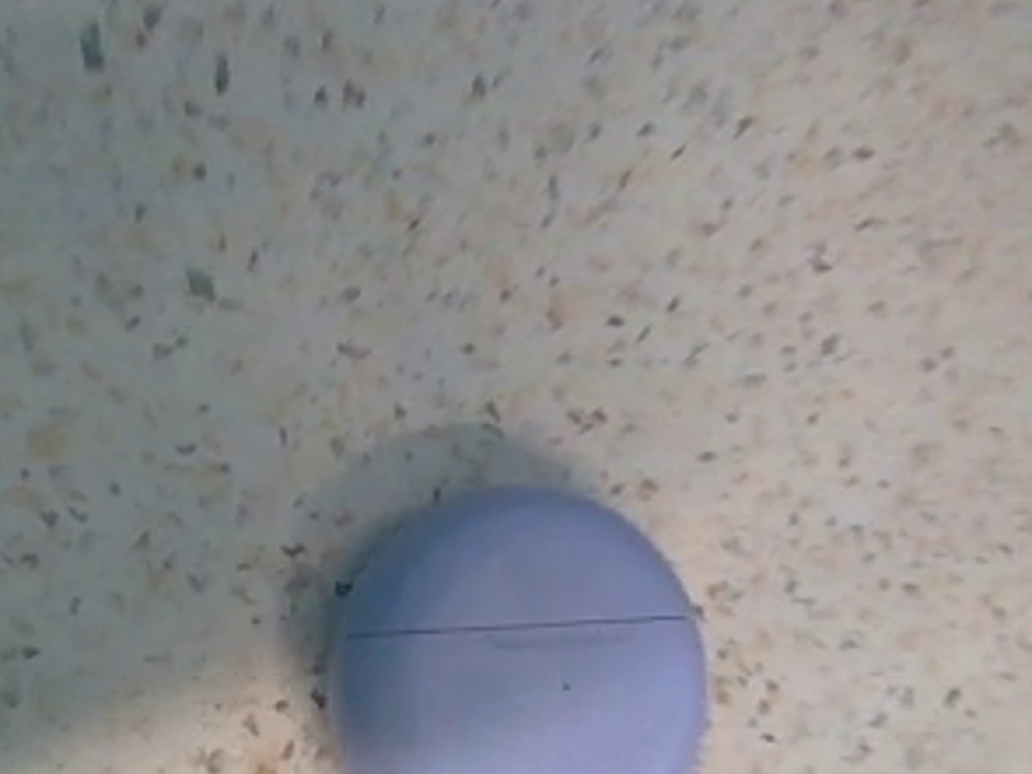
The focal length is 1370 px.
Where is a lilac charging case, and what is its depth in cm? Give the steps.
Pixel: (519, 681)
Opposite edges: (330, 689), (704, 689)
Size in pixels = 704 - 330 = 374 px
True size ~ 4.7 cm
Distance = focal length * true size / size in pixels = 1370 * 4.7 / 374 = 17.2 cm
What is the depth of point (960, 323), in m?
0.23
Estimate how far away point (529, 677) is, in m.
0.16
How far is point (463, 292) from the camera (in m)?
0.19
